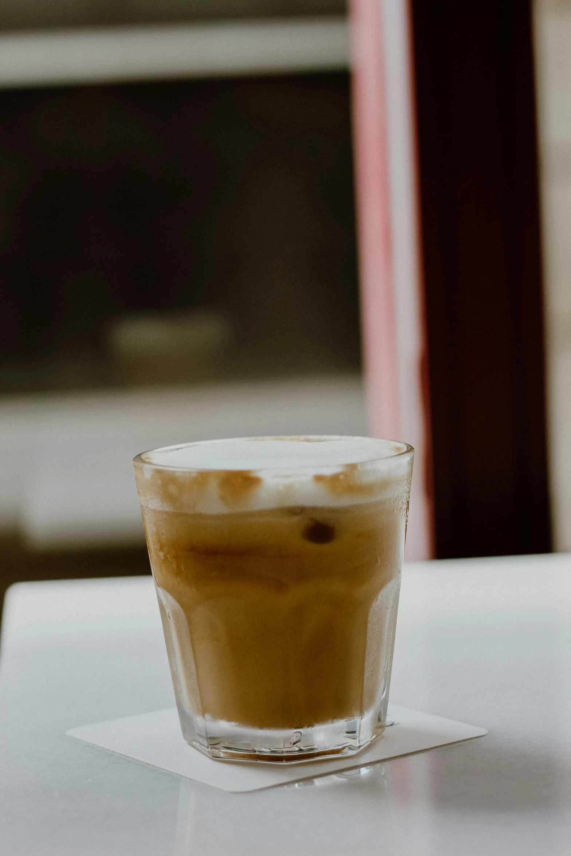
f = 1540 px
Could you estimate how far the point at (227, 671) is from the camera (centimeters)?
I'd estimate 46.3 centimeters.

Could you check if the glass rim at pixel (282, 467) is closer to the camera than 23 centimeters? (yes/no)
No

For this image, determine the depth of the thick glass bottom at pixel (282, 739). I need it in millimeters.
The thick glass bottom at pixel (282, 739) sits about 457 millimeters away.

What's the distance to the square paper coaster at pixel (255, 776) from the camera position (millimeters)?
I'd say 443 millimeters.

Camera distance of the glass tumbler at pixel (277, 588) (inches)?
Its depth is about 17.9 inches.

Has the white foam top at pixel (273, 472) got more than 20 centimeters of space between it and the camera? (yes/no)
Yes

